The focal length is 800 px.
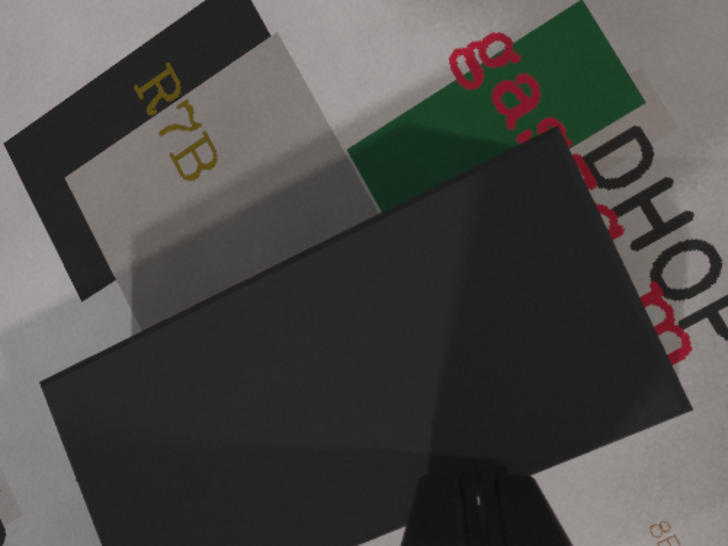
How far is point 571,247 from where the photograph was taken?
128 millimetres

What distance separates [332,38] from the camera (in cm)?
17.5

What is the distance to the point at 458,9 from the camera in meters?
0.167

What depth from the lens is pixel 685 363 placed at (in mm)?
152

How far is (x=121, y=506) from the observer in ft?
0.494

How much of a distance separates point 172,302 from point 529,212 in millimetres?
90

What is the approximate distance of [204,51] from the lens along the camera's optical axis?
0.184 meters

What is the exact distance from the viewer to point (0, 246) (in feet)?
0.650

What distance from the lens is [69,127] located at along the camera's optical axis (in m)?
0.193

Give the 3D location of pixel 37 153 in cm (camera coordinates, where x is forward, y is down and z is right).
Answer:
(19.6, -2.8, -7.7)

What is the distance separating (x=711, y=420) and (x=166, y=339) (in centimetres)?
10.4

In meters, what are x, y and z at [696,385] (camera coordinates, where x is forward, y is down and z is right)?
(0.151, 0.022, 0.064)
